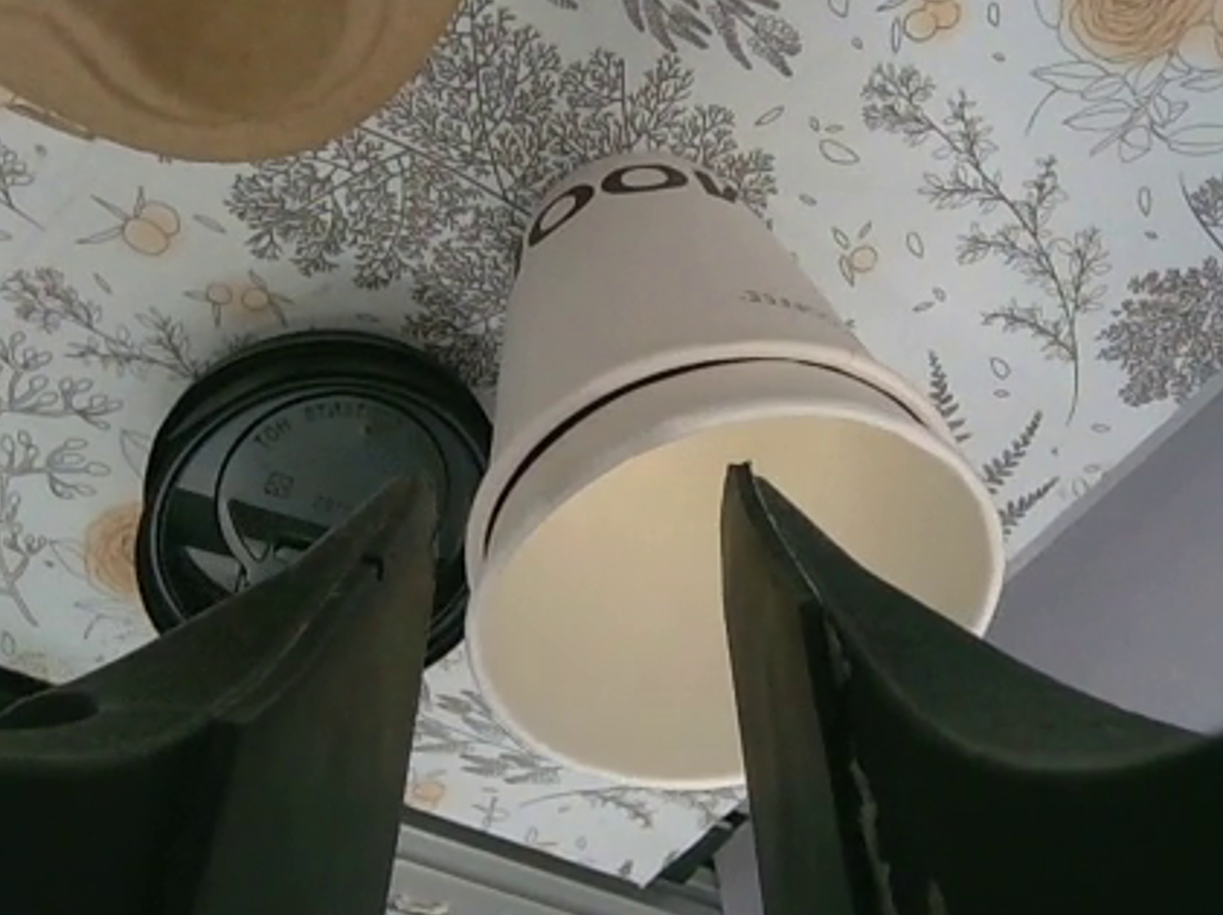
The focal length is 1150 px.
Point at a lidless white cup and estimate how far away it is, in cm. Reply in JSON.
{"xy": [675, 352], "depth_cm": 18.1}
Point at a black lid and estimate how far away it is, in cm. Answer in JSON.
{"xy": [306, 422], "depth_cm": 28.2}
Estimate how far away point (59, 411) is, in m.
0.301
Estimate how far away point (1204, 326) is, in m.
0.326
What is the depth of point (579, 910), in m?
0.450
